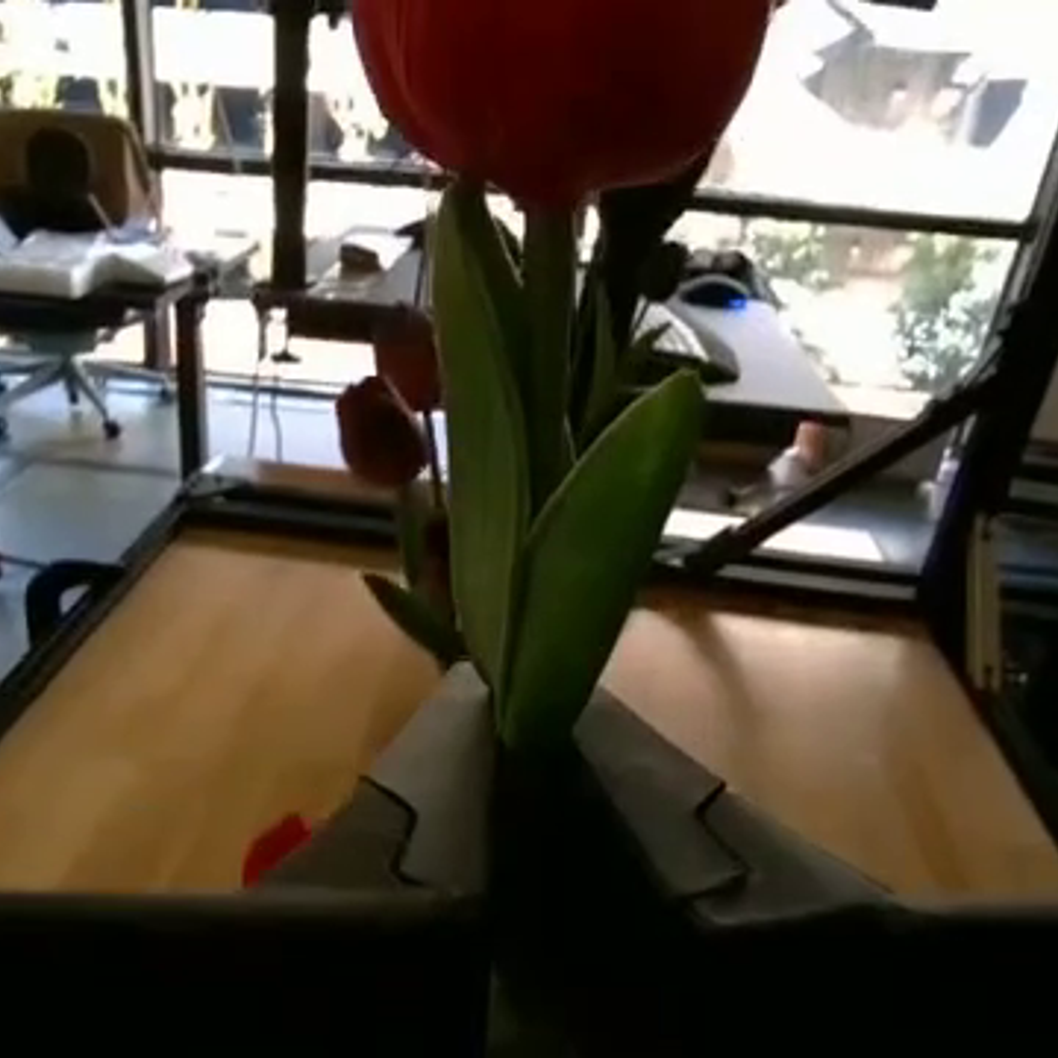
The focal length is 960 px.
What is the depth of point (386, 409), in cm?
35.0
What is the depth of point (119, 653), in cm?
75.1
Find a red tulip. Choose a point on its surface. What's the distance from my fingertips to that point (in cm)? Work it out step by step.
Where the fingertips would meet: pixel (520, 705), depth: about 11.0 cm
Red tulip: pixel (380, 436), depth: about 35.2 cm
Ahead = object depth - fingertip depth = 35.2 - 11.0 = 24.2 cm
Right of the fingertips: about -2.9 cm
Down from the fingertips: about -5.7 cm
Distance = sqrt(ahead^2 + right^2 + down^2) = sqrt(24.2^2 + (-2.9)^2 + (-5.7)^2) = 25.0 cm
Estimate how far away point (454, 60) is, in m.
0.087
